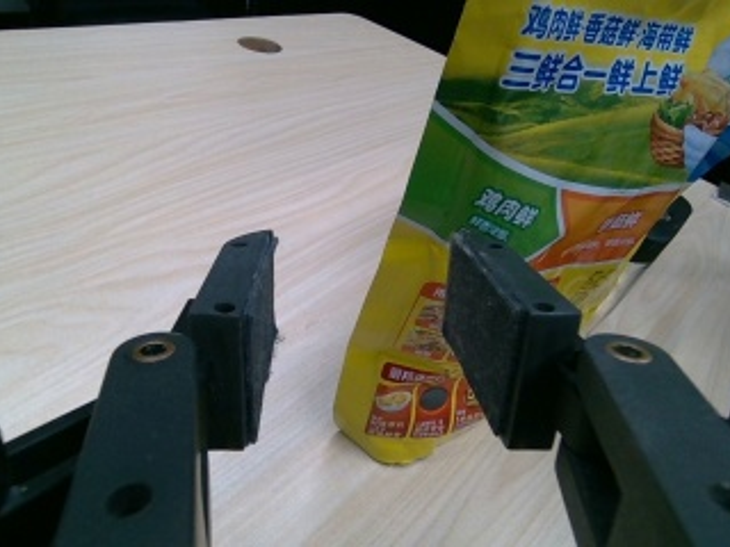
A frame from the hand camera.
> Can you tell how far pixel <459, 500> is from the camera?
approx. 202 millimetres
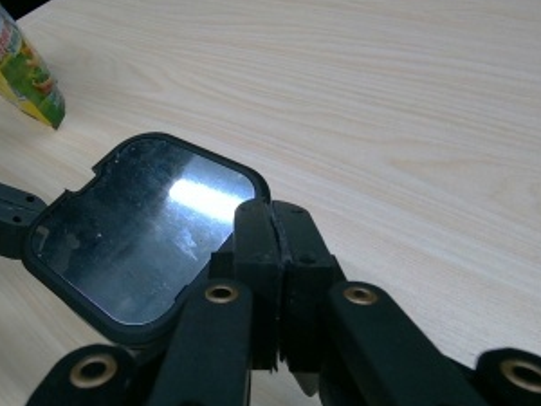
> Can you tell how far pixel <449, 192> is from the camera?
approx. 238 millimetres
